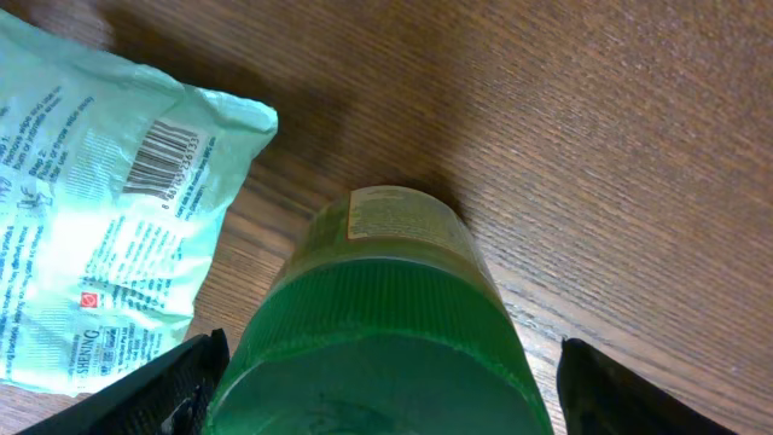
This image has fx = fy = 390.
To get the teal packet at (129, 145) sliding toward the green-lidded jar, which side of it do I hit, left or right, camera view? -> Left.
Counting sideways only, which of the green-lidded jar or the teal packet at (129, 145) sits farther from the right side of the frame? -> The teal packet.
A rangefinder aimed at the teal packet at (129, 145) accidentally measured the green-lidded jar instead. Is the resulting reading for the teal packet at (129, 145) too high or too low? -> Too low.
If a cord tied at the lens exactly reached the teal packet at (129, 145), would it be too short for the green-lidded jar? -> No.
